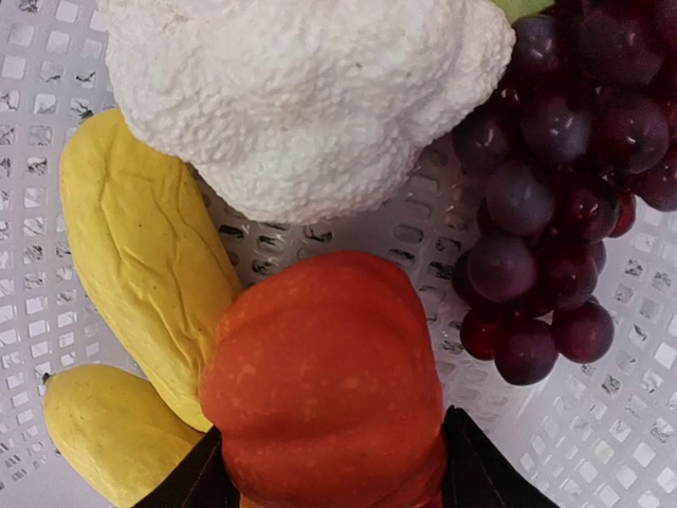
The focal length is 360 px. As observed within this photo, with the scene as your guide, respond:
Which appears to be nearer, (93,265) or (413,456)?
(413,456)

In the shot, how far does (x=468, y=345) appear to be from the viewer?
0.119m

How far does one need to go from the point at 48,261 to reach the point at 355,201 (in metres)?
0.113

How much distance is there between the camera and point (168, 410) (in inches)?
4.36

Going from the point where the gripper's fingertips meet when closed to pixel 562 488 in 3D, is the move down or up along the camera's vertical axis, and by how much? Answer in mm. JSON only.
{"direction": "down", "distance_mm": 43}

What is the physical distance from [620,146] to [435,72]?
0.050 metres

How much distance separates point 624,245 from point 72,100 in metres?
0.207

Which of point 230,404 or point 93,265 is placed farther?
point 93,265

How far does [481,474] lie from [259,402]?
0.048 m

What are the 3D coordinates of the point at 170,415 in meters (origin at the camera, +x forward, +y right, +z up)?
(0.110, -0.055, -0.057)

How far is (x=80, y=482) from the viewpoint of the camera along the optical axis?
13.0cm

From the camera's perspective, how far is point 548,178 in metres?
0.079

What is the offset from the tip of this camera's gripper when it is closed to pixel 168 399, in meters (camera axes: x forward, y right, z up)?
(0.007, -0.052, 0.005)

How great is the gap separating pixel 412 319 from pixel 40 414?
161mm

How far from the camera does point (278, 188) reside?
82 millimetres

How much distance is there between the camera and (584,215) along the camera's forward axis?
80 millimetres

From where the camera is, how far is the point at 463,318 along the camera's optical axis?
123 mm

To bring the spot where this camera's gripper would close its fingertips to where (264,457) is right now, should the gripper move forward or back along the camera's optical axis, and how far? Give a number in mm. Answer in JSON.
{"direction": "back", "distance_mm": 28}

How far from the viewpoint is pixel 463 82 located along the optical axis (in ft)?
0.232

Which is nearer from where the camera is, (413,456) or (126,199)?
(413,456)

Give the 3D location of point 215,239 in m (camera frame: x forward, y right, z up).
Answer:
(0.106, -0.034, 0.003)

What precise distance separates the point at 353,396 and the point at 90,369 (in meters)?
0.104

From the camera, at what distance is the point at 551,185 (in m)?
0.079

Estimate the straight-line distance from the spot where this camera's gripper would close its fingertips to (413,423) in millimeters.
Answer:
34

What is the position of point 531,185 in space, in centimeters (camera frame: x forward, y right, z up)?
(7.9, 4.9, 1.6)
